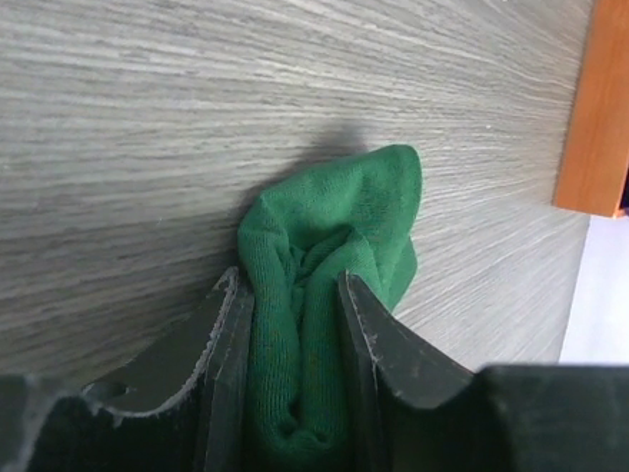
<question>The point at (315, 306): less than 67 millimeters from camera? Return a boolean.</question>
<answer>False</answer>
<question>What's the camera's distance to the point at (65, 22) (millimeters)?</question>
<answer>I'd say 101 millimeters.</answer>
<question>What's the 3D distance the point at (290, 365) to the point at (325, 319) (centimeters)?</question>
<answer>About 1.6 centimeters apart.</answer>
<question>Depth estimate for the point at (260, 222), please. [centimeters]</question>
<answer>The camera is 14.8 centimeters from the point at (260, 222).</answer>
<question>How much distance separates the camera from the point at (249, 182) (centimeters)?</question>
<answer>Around 15.3 centimeters.</answer>
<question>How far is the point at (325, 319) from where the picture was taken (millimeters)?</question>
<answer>The point at (325, 319) sits about 134 millimeters away.</answer>
